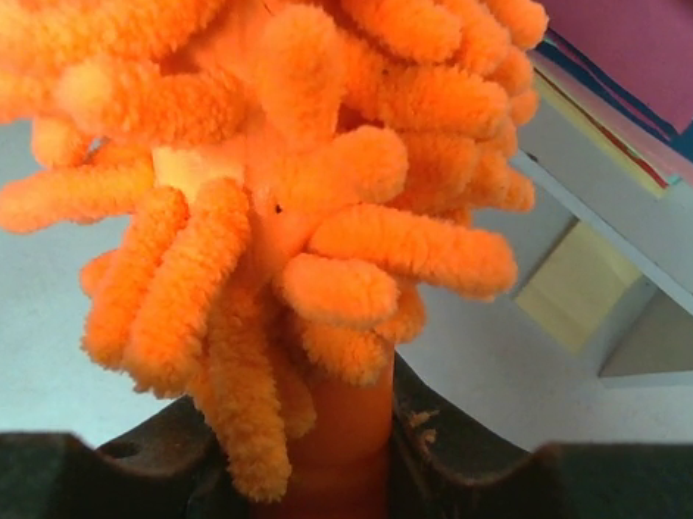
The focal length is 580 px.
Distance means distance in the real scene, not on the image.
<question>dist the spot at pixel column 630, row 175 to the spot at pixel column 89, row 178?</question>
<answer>23.2 centimeters</answer>
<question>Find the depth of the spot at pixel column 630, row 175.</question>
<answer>24.9 centimeters</answer>
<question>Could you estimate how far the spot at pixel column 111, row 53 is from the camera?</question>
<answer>6.3 centimeters</answer>
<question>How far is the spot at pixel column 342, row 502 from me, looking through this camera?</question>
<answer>9.1 centimeters</answer>
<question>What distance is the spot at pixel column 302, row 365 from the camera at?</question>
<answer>8.3 centimeters</answer>
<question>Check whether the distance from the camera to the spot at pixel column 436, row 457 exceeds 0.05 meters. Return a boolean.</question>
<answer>true</answer>
